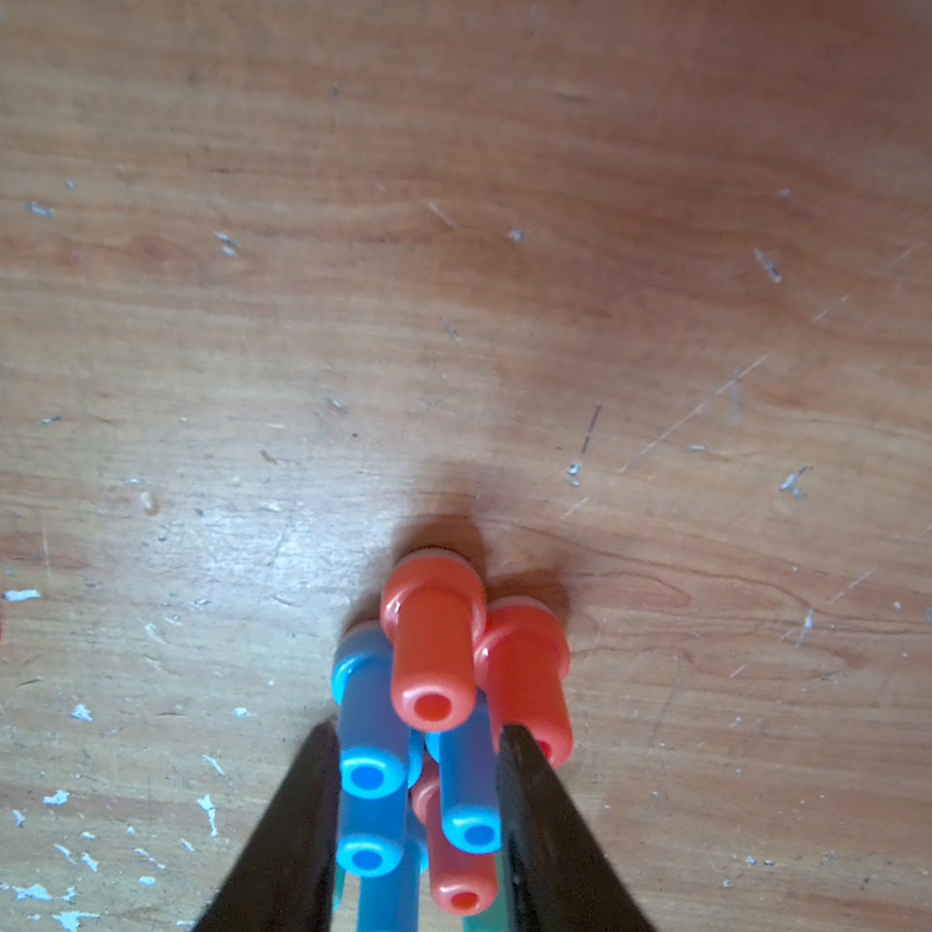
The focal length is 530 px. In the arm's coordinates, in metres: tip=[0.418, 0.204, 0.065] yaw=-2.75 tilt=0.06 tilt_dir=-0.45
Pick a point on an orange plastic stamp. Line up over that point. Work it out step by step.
Orange plastic stamp: at (433, 608)
Spot straight below the gripper: (426, 698)
Error right in the picture ≈ 0.001 m
Error up in the picture ≈ 0.007 m
Picture right, in the arm's axes = (cos(yaw), sin(yaw)) = (cos(-2.75), sin(-2.75)) = (-0.924, -0.382)
Picture up, in the arm's axes = (-sin(yaw), cos(yaw)) = (0.382, -0.924)
Move = error right · picture right + error up · picture up = 0.001 · (-0.924, -0.382) + 0.007 · (0.382, -0.924) = (0.002, -0.007) m
Target = tip + move = (0.418, 0.204) + (0.002, -0.007) = (0.420, 0.197) m
Distance to move = √(0.002² + (-0.007)²) = 0.007 m
Lined up already (within 0.02 m)? 0.007 < 0.02, so yes
